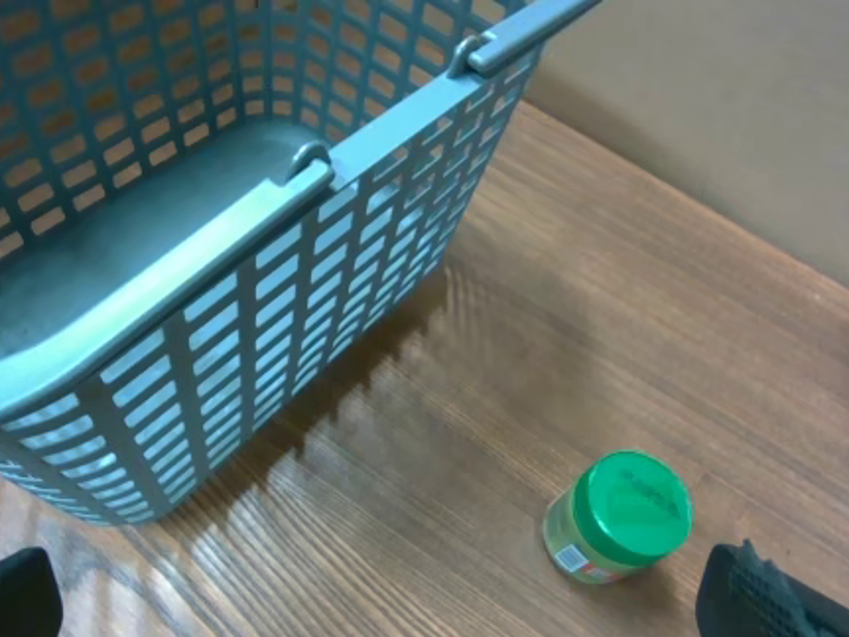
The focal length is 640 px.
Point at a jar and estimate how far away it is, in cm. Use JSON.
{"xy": [619, 519], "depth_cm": 37.5}
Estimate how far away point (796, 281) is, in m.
0.615
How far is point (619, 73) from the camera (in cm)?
63.4
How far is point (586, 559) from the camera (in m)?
0.401
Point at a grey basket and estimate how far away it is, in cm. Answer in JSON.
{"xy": [107, 200], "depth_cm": 52.8}
